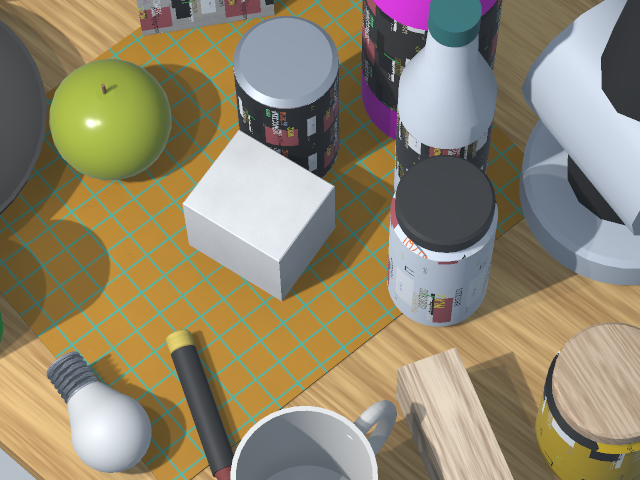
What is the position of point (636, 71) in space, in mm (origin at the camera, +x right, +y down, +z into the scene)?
(183, -98, 1219)

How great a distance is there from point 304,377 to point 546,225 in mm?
184

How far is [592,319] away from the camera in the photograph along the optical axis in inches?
53.86

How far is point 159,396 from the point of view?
134.7cm

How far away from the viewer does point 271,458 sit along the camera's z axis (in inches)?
50.88

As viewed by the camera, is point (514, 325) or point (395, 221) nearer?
point (395, 221)

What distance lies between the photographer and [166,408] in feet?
4.41

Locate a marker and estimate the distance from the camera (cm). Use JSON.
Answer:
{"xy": [201, 403], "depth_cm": 132.7}

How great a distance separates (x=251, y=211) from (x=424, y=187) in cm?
12.6

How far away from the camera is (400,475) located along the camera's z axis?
1.32m

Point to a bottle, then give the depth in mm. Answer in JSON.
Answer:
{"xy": [446, 91], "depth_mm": 1246}

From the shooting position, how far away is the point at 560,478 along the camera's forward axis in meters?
1.31

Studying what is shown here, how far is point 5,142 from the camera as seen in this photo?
4.630ft

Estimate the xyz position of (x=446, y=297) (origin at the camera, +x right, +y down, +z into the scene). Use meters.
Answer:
(0.079, 0.036, 1.315)

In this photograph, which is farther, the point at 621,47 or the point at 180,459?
the point at 180,459

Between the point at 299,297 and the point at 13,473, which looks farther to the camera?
the point at 13,473

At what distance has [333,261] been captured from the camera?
138.5cm

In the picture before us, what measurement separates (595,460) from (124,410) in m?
0.29

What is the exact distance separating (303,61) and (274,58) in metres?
0.02
